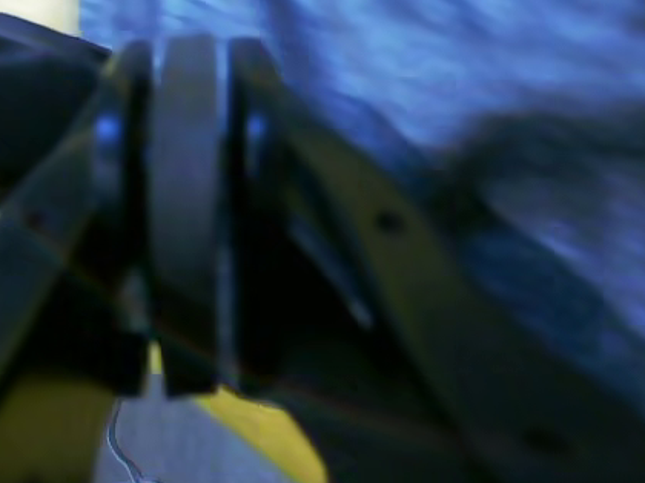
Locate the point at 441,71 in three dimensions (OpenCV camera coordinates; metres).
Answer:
(0.022, -0.032, 0.158)

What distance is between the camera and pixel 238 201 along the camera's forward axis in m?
0.098

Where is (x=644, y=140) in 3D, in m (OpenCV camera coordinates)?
(0.051, -0.017, 0.138)

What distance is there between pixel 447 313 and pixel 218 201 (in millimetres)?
32

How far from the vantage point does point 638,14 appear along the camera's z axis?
0.137 m

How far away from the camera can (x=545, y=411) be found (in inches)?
2.55

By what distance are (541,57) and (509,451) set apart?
0.100 metres

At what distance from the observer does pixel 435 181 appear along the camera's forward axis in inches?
6.33

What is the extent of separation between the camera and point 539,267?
153 mm

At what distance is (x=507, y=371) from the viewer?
0.224 ft

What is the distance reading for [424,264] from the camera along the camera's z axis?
7.9 cm

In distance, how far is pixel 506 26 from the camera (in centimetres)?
15.2

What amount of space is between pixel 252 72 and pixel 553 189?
2.71 inches

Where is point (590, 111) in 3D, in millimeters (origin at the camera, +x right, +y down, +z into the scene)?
(44, -22, 141)

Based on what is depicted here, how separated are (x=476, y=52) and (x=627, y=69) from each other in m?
0.028

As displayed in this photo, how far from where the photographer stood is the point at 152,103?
9.6cm
